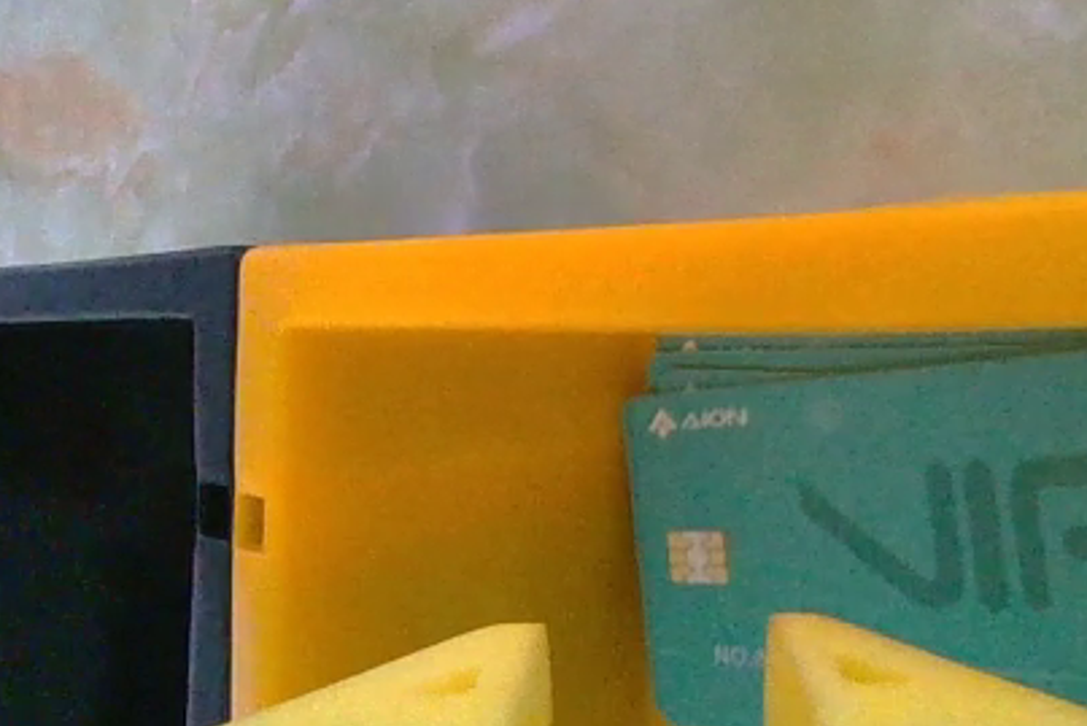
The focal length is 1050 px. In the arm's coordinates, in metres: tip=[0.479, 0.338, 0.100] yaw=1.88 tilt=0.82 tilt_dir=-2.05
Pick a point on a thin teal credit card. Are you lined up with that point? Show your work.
Thin teal credit card: at (985, 511)
Going straight down, the gripper lands at: (949, 558)
Gap right in the picture ≈ 0.005 m
Gap up in the picture ≈ 0.007 m
Picture right, in the arm's axes = (cos(yaw), sin(yaw)) = (cos(1.88), sin(1.88)) = (-0.304, 0.953)
Picture up, in the arm's axes = (-sin(yaw), cos(yaw)) = (-0.953, -0.304)
Move = gap right × picture right + gap up × picture up = 0.005 × (-0.304, 0.953) + 0.007 × (-0.953, -0.304) = (-0.008, 0.003) m
Target = tip + move = (0.479, 0.338) + (-0.008, 0.003) = (0.471, 0.341) m
Length of the move = √((-0.008)² + 0.003²) = 0.009 m
Lined up (within 0.02 m)? 0.009 < 0.02, so yes
